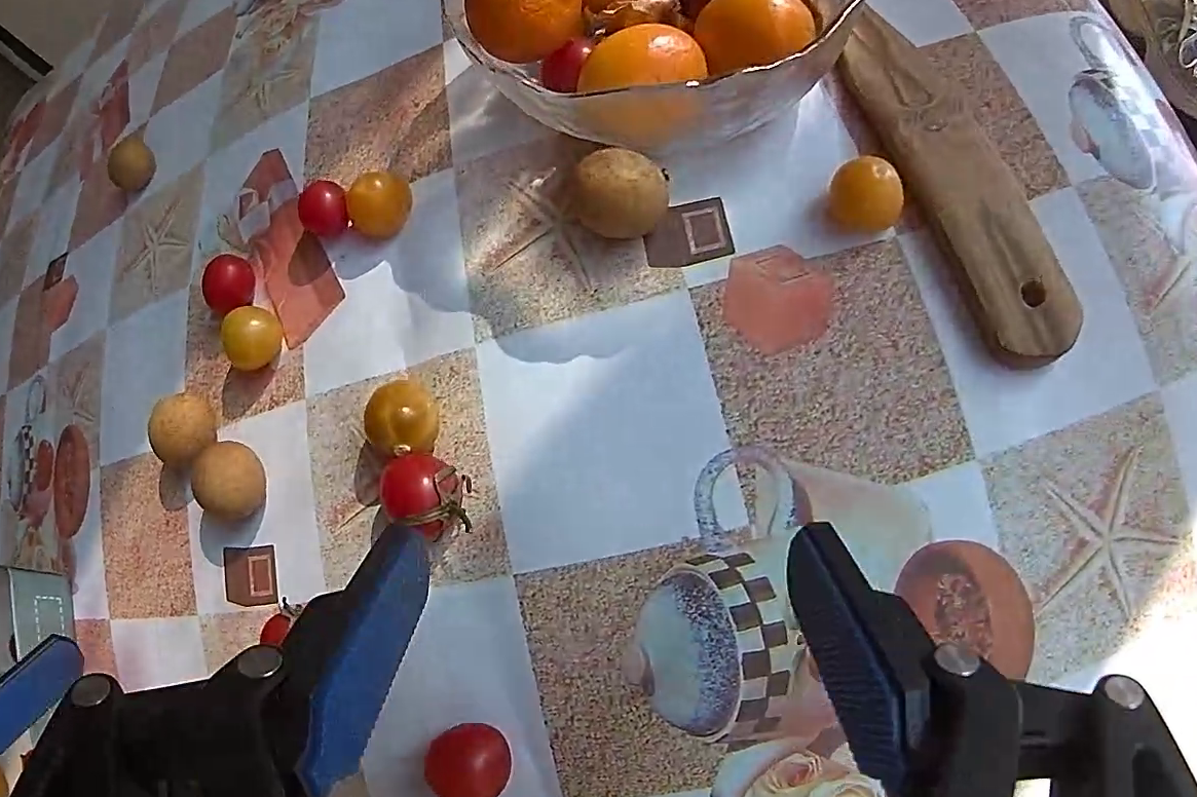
Question: Would shifting the tan round fruit near (x=619, y=192) a little to the left in the picture bring it closer to the wooden back scratcher there?
Answer: No.

Question: Suppose the tan round fruit near (x=619, y=192) is pushed on its left side, camera view. Does it slide toward the wooden back scratcher?
Answer: Yes.

